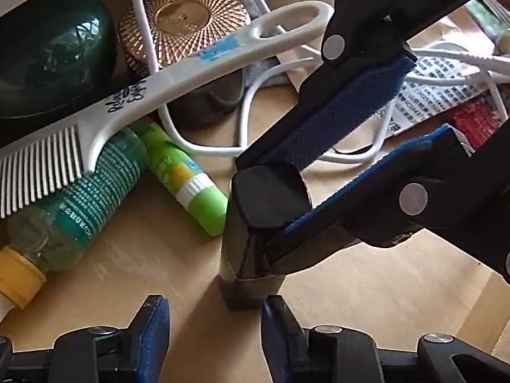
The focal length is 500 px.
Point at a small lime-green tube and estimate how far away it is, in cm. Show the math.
Location: (185, 178)
Endpoints: (166, 191), (196, 163)
Apparent size = √((196 - 166)² + (191 - 163)²) = 41 px
Actual size ≈ 1.6 cm
Depth = focal length · actual size / apparent size = 500 · 1.6 / 41 = 19.5 cm
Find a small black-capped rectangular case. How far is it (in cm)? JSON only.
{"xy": [262, 231], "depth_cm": 12.6}
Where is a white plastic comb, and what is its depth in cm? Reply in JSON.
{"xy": [47, 178], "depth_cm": 17.1}
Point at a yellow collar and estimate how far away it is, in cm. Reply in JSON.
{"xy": [15, 278], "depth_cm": 16.5}
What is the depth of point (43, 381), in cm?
9.3
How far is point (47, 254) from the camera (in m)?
0.173
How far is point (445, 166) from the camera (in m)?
0.097
